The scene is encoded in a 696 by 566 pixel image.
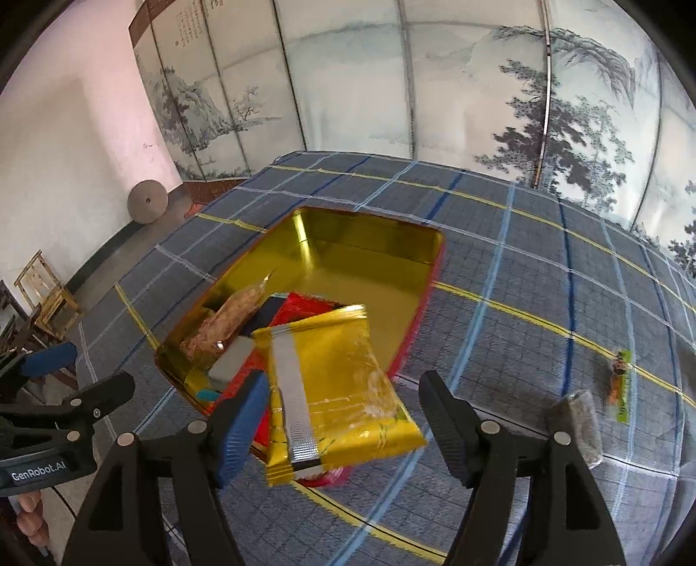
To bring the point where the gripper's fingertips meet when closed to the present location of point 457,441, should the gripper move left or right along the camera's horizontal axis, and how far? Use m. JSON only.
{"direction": "right", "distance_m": 0.035}

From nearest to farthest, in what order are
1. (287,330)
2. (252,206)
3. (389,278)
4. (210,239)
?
1. (287,330)
2. (389,278)
3. (210,239)
4. (252,206)

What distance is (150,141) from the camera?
187.5cm

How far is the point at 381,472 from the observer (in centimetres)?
15.2

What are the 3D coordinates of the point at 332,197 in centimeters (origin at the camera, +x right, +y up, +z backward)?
(-1.6, 16.7, -41.1)

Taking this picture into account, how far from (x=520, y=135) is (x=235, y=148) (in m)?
1.434

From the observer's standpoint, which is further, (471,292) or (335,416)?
(471,292)

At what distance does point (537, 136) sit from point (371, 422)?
963 millimetres

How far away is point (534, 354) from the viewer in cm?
18.7

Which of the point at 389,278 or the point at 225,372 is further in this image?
the point at 389,278

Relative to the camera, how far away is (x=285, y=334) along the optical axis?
0.487ft

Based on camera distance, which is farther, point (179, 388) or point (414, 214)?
point (414, 214)

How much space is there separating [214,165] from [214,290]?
1.698 meters

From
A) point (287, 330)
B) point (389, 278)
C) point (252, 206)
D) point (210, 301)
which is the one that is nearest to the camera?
point (287, 330)

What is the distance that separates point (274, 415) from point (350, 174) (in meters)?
0.466

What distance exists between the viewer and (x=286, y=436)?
10.5cm

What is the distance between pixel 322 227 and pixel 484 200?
266mm

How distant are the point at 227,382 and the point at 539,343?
0.258 metres

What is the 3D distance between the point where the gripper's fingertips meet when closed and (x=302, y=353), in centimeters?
2.6

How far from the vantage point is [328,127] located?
967 millimetres

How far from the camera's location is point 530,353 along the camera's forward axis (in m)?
0.189

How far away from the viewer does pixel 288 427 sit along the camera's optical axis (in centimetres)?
10.8

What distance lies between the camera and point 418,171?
1.495 ft

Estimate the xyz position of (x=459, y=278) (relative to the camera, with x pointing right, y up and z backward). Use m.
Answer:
(0.121, 0.024, -0.259)

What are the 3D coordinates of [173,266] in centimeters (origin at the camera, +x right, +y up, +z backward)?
(-26.1, 5.3, -35.1)

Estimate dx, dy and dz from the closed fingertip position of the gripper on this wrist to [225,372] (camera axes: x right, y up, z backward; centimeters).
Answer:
(-8.2, -1.3, -3.8)

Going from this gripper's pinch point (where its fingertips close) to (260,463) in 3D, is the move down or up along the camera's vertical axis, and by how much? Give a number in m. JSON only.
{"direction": "down", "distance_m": 0.082}
